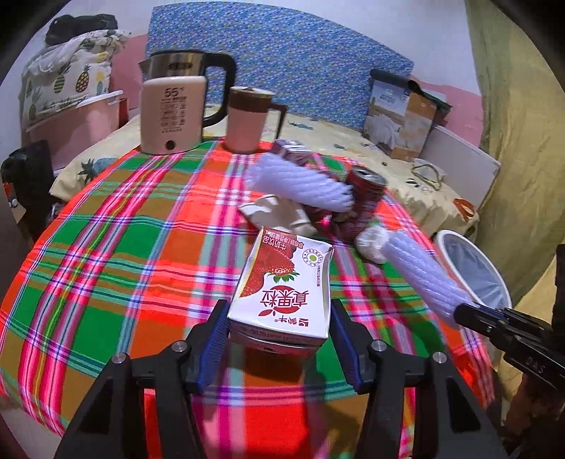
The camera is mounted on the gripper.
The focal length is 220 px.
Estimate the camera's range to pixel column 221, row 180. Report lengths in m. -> About 0.306 meters.
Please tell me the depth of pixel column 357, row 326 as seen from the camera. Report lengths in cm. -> About 9.0 centimeters.
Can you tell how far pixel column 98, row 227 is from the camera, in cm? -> About 18.5 centimeters.
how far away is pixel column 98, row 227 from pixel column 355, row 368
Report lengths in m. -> About 0.272 meters.
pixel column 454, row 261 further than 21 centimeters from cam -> Yep.
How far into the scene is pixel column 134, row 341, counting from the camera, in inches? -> About 4.7 inches.
